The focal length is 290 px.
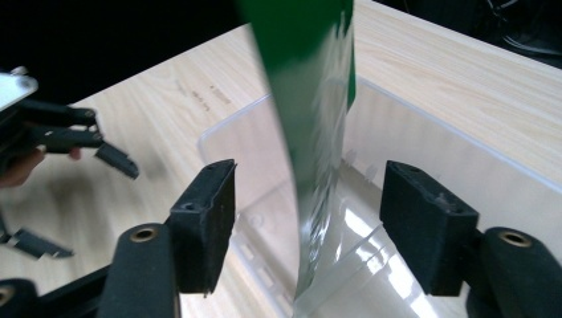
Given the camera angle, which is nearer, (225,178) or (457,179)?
(225,178)

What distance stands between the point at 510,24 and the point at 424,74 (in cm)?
134.7

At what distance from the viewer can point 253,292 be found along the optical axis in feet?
0.715

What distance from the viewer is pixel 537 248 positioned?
0.061 meters

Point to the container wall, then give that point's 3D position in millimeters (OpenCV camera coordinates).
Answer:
[426,139], at (98, -13, 193)

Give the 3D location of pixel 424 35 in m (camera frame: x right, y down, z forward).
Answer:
(0.199, -0.170, 0.394)

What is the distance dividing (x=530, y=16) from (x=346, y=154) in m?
1.598

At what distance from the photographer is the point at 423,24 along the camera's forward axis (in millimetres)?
412

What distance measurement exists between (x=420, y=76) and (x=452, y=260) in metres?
0.325

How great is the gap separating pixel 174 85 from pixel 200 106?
7.1 cm

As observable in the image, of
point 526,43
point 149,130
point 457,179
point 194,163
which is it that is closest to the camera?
point 457,179

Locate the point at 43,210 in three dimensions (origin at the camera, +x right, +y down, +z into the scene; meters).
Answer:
(-0.245, 0.053, 0.295)

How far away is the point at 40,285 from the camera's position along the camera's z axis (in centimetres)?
24.4

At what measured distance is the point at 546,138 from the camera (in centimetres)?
26.7

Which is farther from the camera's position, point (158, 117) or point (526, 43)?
point (526, 43)

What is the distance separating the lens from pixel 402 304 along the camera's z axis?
19.9 centimetres

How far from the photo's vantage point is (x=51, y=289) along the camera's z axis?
24.1cm

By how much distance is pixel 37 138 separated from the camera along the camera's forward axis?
0.750 feet
